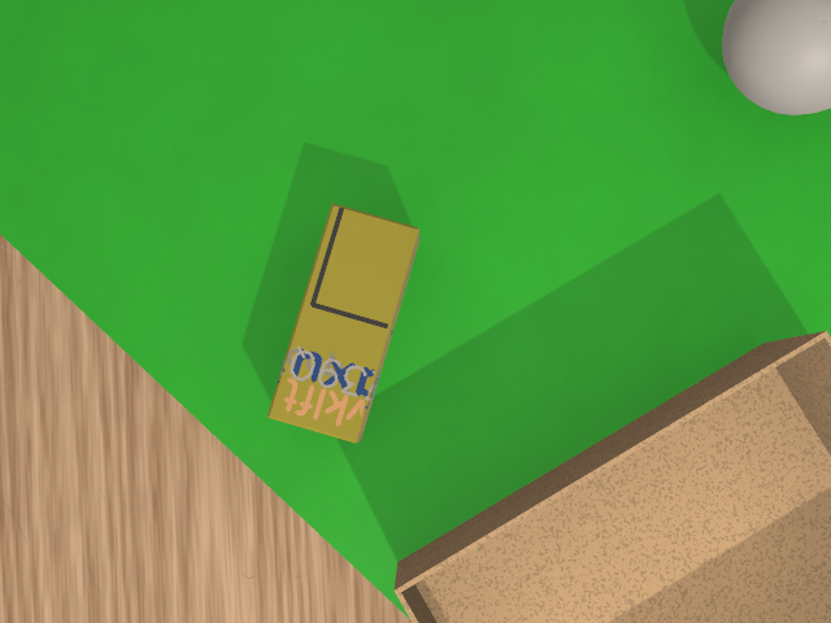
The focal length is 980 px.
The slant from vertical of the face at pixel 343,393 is 90 deg.
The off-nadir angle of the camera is 6 deg.
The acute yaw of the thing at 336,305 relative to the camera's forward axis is 17 deg.
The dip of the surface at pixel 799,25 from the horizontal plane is 24 deg.
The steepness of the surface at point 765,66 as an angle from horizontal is 63 deg.
